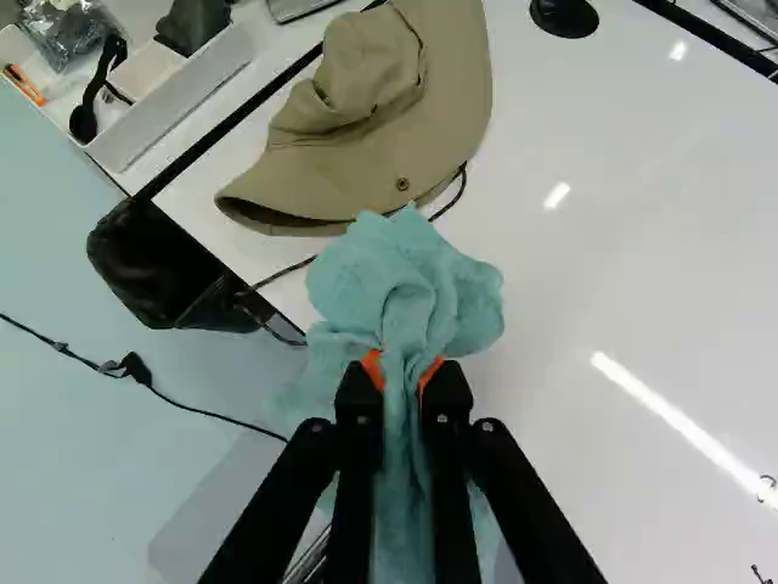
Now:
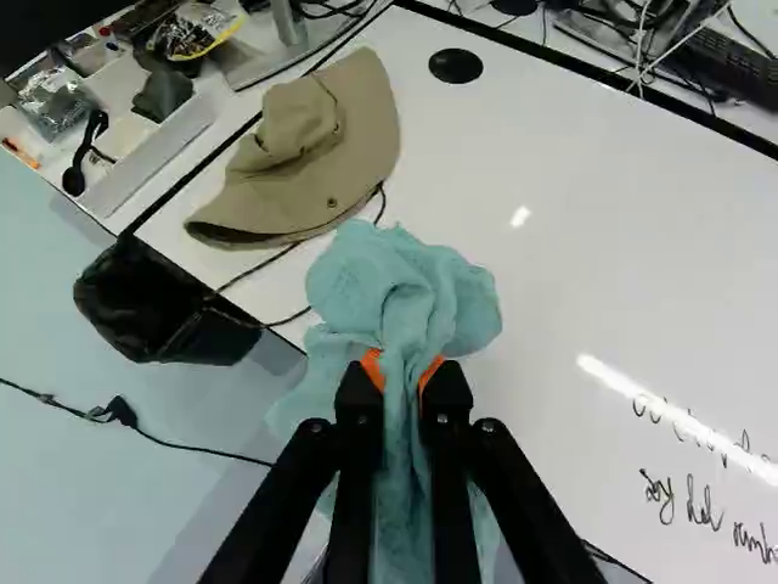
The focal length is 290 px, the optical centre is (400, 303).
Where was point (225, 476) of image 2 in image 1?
[236, 446]
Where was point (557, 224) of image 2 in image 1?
[687, 242]
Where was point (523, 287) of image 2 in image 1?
[640, 323]
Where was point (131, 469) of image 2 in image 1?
[144, 426]
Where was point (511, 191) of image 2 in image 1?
[630, 190]
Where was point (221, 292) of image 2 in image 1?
[258, 289]
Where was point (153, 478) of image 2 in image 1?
[166, 438]
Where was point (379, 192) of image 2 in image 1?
[461, 175]
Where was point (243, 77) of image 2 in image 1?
[289, 6]
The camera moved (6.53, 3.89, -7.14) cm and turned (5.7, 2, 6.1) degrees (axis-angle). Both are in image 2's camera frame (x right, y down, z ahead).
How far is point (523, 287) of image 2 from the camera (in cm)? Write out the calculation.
In image 1: (640, 323)
Lens distortion: small
With the camera's turn undone = (640, 323) rotated by (-5.7, -2, -6.1) degrees = (627, 327)
Disparity in x = 627 − 523 = 104 px
Pixels from centre = 627 − 400 = 227 px
Depth = (focal length × move right − pixels from centre × move ahead) ÷ disparity = (290 × 6.53 − 227 × (-7.14)) ÷ 104 = (1893.7 − (-1620.78)) ÷ 104 = 3514.48 ÷ 104 = 33.8 cm
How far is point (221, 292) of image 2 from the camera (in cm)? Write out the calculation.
In image 1: (258, 289)
Lens distortion: small
With the camera's turn undone = (258, 289) rotated by (-5.7, -2, -6.1) degrees = (246, 334)
Disparity in y = 334 − 292 = 42 px
Pixels from centre = 334 − 303 = 31 px
Depth = (focal length × move down − pixels from centre × move ahead) ÷ disparity = (290 × 3.89 − 31 × (-7.14)) ÷ 42 = (1128.1 − (-221.34)) ÷ 42 = 1349.44 ÷ 42 = 32.1 cm
